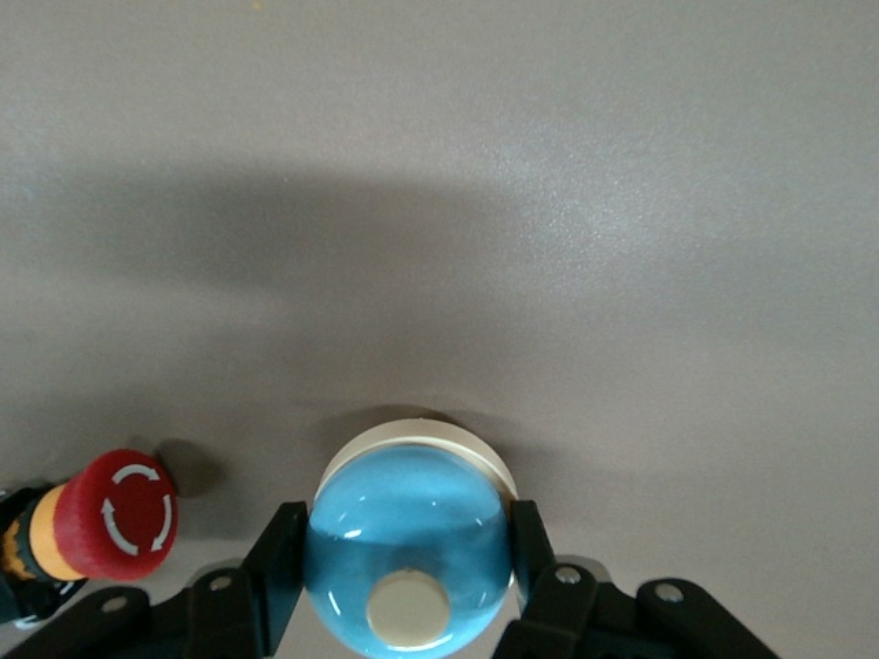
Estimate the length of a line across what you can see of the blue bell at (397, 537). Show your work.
True size ~ 5.1 cm
Edge pixels: (306, 533), (509, 543)
Size in pixels = sqrt((509 - 306)**2 + (543 - 533)**2) = 203 px
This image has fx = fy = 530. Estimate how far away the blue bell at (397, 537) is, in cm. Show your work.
Depth = focal length * true size / size in pixels = 530 * 5.1 / 203 = 13.3 cm
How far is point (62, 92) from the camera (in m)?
0.15
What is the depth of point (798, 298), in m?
0.16
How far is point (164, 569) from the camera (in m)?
0.18
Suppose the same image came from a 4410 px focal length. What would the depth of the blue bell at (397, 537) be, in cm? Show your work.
Depth = focal length * true size / size in pixels = 4410 * 5.1 / 203 = 110.8 cm
